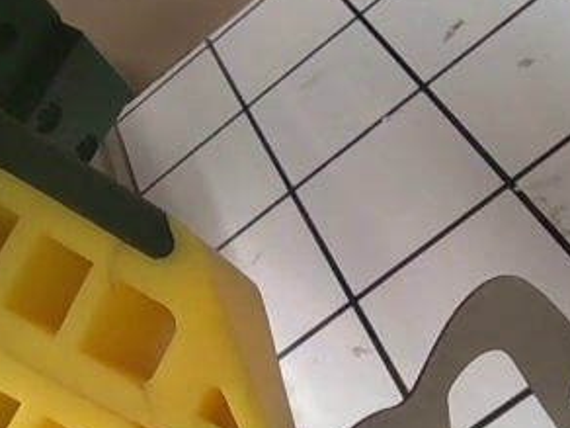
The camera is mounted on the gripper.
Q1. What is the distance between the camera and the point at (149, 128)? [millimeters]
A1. 605 mm

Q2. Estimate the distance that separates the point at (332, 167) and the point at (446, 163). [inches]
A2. 3.0 in

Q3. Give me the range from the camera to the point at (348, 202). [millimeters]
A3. 441 mm

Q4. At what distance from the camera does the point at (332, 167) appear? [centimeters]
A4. 46.5 cm

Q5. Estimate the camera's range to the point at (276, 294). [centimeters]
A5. 43.5 cm

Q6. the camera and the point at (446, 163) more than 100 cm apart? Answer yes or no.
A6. No

